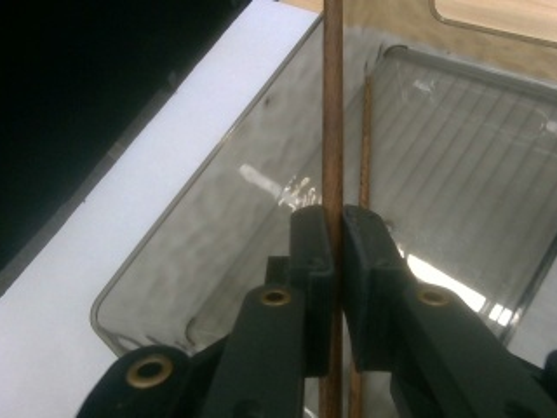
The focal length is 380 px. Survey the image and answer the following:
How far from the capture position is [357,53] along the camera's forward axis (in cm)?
25.7

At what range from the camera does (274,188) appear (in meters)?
0.25

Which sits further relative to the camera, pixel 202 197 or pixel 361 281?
pixel 202 197

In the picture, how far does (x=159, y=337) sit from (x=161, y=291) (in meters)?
0.03

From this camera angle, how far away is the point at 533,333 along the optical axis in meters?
0.18

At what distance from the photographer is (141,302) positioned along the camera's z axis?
206mm

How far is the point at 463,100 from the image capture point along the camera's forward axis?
0.790ft

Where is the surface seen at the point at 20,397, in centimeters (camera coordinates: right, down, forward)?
(-18.1, 13.3, 27.3)

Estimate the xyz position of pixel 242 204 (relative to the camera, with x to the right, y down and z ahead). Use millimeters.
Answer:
(-22, -3, 236)

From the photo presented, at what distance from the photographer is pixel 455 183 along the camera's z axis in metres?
0.22

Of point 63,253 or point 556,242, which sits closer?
point 556,242

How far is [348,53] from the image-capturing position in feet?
0.82

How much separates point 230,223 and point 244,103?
123mm

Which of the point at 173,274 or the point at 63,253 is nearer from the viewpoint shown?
the point at 173,274

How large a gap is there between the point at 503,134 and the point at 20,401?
0.37 m

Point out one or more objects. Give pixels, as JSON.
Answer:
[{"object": "thin brown chopstick", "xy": [331, 131]}]

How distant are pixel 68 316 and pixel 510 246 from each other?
0.30 metres

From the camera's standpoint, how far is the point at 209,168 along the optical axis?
0.20m
